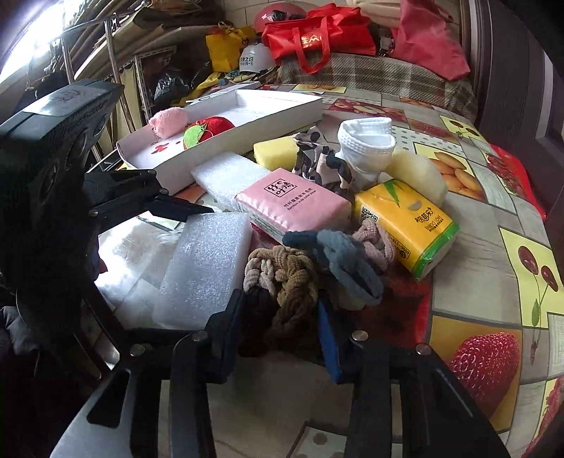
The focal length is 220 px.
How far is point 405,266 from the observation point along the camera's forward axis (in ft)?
0.408

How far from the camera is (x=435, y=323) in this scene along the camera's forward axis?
10.4 cm

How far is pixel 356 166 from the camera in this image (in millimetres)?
149

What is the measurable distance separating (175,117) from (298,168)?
308 mm

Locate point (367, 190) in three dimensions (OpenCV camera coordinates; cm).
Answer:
(6.6, -3.6, 15.1)

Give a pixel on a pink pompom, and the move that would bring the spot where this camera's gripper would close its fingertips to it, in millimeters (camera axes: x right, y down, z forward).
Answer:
(167, 120), offset (-207, -255, 191)

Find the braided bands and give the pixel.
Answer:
(282, 278)

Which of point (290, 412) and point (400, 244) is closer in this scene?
point (290, 412)

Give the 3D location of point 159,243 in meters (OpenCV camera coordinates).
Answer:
(-0.107, 0.005, 0.173)

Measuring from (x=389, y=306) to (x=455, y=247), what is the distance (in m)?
0.089

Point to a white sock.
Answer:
[367,144]

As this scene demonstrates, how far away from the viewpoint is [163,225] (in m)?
0.187

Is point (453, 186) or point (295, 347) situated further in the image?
point (453, 186)

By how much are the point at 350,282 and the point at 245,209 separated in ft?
0.312

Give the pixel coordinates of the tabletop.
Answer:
(494, 226)

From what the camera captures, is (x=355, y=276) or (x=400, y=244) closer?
(x=355, y=276)

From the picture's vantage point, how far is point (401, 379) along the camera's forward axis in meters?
0.058

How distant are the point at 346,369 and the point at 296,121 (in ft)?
1.034

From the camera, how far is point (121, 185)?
0.129 meters

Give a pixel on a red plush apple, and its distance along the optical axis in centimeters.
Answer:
(208, 129), 22.0 centimeters

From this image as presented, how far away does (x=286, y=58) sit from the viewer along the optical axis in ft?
1.970

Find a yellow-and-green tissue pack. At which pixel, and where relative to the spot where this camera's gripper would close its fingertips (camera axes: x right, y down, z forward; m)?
(405, 222), offset (0.081, -0.047, -0.005)

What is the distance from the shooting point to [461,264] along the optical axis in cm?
12.7
